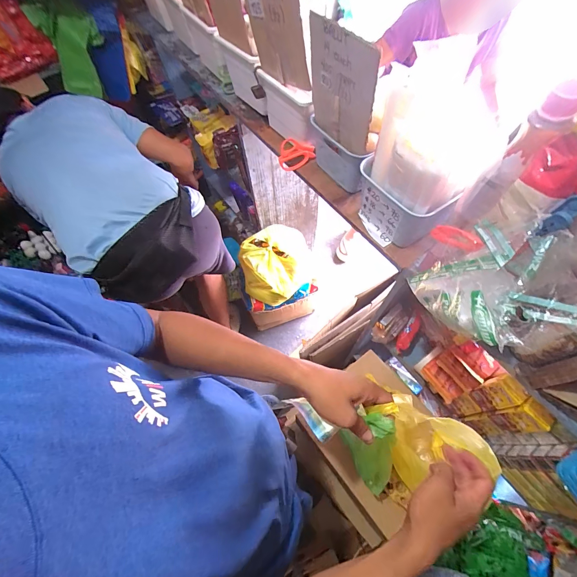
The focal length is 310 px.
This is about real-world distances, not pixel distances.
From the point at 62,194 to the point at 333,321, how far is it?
81.0 centimetres

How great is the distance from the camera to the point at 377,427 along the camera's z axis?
39.9 cm

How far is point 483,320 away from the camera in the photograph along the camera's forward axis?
1.160 feet

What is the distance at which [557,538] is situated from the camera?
0.64 meters

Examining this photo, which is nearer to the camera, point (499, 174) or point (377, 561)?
point (377, 561)

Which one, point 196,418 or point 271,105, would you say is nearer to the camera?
point 196,418

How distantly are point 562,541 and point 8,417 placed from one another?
96.2 centimetres

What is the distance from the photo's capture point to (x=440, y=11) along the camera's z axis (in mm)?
935

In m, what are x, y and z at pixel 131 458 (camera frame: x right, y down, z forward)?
(-0.116, 0.126, 0.227)

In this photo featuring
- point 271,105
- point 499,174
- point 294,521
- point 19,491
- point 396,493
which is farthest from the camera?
point 271,105

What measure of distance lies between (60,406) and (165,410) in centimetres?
9.6

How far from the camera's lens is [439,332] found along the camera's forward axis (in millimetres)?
779

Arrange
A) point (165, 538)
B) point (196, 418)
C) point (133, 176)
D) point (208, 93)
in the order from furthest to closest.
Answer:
point (208, 93) → point (133, 176) → point (196, 418) → point (165, 538)

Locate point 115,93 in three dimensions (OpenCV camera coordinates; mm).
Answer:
(-676, -764, 1206)

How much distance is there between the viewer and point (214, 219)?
0.81 metres

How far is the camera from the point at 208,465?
0.30 meters

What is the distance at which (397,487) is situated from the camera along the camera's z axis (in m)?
0.59

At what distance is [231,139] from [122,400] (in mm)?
1047

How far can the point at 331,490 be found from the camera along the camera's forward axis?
929 millimetres

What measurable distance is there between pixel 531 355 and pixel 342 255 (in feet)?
4.03

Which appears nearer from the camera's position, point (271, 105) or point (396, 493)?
point (396, 493)

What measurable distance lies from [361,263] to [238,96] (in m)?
1.04

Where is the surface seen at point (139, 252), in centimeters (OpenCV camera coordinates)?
(-30.4, -7.4, 62.8)
